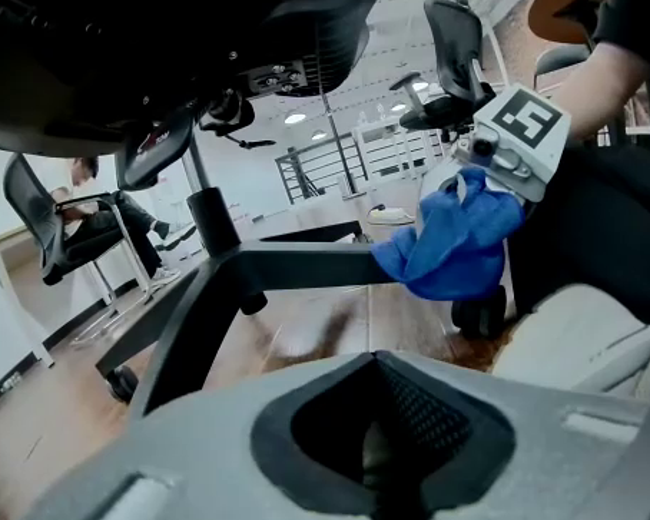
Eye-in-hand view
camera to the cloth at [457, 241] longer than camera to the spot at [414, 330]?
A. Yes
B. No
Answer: B
